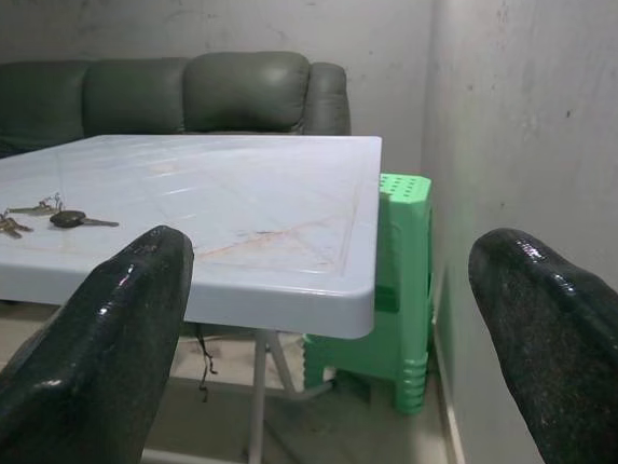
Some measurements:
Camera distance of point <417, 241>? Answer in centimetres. 102.5 cm
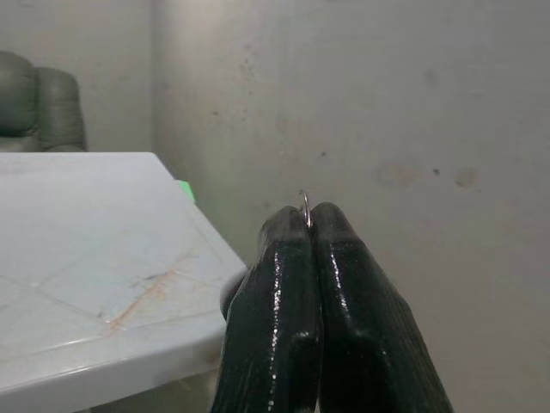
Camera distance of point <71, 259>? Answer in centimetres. 42.4 cm
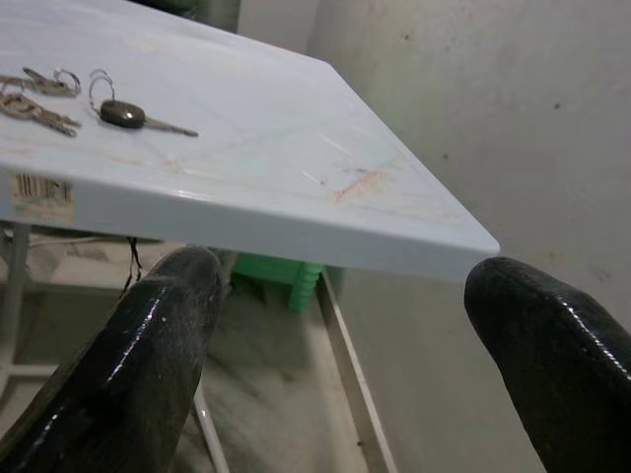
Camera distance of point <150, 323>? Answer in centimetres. 6.5 cm
